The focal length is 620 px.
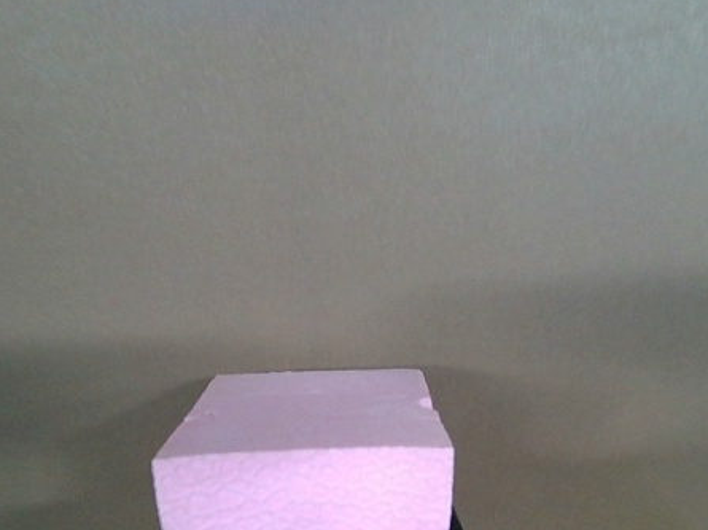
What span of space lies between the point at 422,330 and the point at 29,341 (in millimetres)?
123

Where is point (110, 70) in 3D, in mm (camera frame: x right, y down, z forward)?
(-72, -58, 185)

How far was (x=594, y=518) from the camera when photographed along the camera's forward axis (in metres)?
0.20

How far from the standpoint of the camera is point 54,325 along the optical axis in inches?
7.54

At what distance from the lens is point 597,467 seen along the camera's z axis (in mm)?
197

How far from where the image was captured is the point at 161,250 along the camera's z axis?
0.19m

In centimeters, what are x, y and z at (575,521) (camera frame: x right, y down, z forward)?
(7.3, 8.4, 19.8)

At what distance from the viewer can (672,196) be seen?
19.0 centimetres

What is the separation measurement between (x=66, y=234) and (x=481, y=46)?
13.8 centimetres

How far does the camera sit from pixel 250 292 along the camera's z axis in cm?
19.0

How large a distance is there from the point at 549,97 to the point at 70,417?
0.588ft

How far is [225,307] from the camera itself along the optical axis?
0.626ft

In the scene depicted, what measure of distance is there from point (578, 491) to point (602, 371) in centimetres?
4.0

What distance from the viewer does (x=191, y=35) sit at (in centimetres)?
18.4

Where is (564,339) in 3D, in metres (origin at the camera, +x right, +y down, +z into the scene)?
(0.066, 0.024, 0.193)

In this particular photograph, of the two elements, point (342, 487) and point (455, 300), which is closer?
point (342, 487)

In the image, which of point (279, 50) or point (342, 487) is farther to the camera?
point (279, 50)

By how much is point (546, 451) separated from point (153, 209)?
14.6 centimetres

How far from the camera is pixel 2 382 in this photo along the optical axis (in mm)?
193

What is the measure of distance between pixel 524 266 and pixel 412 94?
0.06 metres

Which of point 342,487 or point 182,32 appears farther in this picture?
point 182,32
